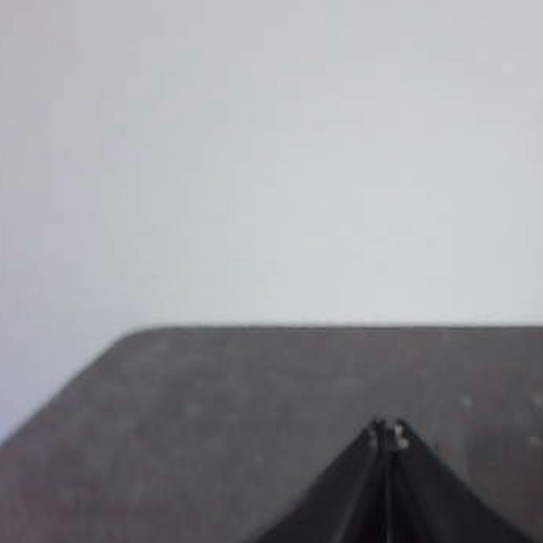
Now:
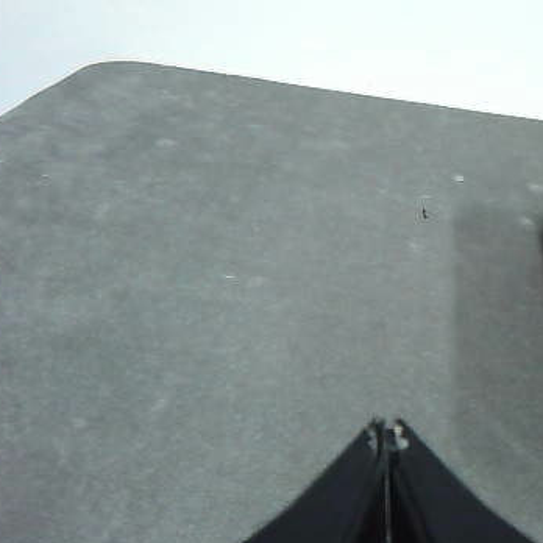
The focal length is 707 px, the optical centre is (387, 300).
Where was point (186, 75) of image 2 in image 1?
[209, 332]
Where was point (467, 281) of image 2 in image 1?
hidden
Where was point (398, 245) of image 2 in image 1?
hidden
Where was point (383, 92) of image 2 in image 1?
[388, 321]
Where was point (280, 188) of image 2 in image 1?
[300, 441]
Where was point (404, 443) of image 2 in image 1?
on the gripper
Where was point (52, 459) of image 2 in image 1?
out of view
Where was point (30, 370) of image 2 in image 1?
out of view
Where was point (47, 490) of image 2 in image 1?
out of view
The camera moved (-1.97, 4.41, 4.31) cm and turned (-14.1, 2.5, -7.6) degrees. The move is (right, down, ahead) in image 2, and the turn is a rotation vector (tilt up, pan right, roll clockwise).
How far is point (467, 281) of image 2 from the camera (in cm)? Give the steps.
In image 1: hidden, so can't triangulate
Estimated depth ~ 44.0 cm
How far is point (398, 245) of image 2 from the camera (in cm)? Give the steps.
In image 1: hidden, so can't triangulate
Estimated depth ~ 47.1 cm
